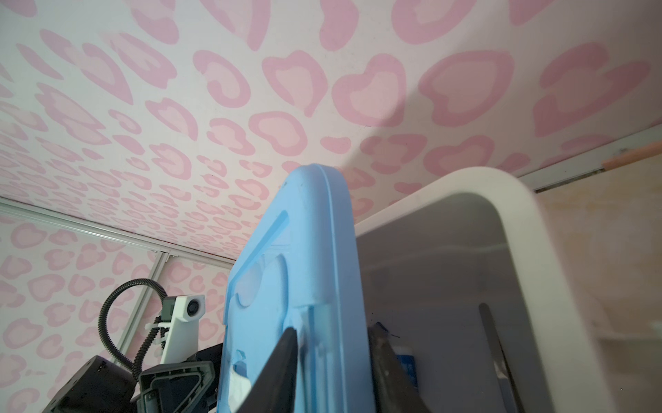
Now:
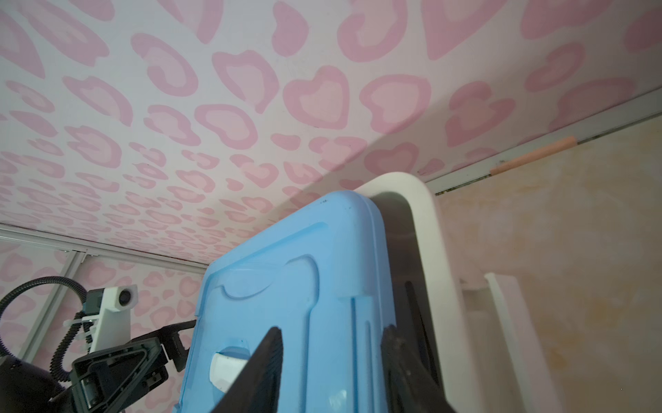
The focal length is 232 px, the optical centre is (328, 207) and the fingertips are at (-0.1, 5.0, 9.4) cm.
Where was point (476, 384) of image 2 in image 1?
out of view
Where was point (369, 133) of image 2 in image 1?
[430, 127]
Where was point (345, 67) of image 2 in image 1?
[401, 53]
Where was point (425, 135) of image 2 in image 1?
[504, 124]
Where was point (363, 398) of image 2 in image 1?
out of view
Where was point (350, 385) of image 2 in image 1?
out of view
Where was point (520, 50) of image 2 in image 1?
out of view
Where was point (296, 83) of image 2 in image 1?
[346, 79]
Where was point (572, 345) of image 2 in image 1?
out of view
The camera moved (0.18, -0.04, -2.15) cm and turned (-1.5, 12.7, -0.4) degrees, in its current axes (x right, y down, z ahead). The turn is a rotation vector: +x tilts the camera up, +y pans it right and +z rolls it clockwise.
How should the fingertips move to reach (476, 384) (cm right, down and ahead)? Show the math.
Match in image 1: out of view, so can't triangulate
Depth ≈ 10.0 cm
Right of the camera ≈ 6.4 cm
Down from the camera ≈ 7.2 cm
From the fingertips = (right, down, depth) − fingertips = (6.4, 7.2, 10.0) − (-0.1, 5.0, 9.4) = (6.5, 2.2, 0.6) cm
Would the fingertips close on that exact spot? no
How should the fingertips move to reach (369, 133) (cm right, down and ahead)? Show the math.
Match in image 1: (430, 127)
Lens distortion: small
Corrected for the turn = (430, 127) rotated by (1.5, -12.7, 0.4) degrees = (374, 126)
Shift in y = 126 − 133 = -7 px, too small to triangulate
Depth ≈ 27.7 cm
Right of the camera ≈ 4.9 cm
Down from the camera ≈ -8.3 cm
From the fingertips = (right, down, depth) − fingertips = (4.9, -8.3, 27.7) − (-0.1, 5.0, 9.4) = (5.0, -13.3, 18.3) cm
Would the fingertips close on that exact spot? no
